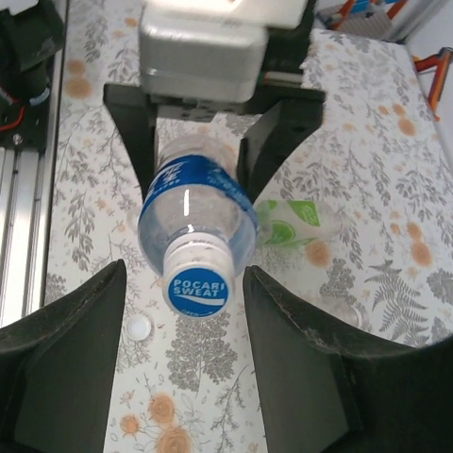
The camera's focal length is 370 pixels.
Moving the green-tinted bottle at pixel column 293, row 215 horizontally to reach the blue-and-white cap at pixel column 198, row 285: right or left?
=> left
which way does the loose white bottle cap at pixel column 138, row 327 need to move to get to the green-tinted bottle at pixel column 293, row 215? left or right?
=> right
Moving the green-tinted bottle at pixel column 293, row 215 toward the blue-and-white cap at pixel column 198, row 285: up or down, as seen in the picture?
=> down
Where is the loose white bottle cap at pixel column 138, row 327 vertically in the frame compared to the green-tinted bottle at pixel column 293, row 215, up or down?
=> down
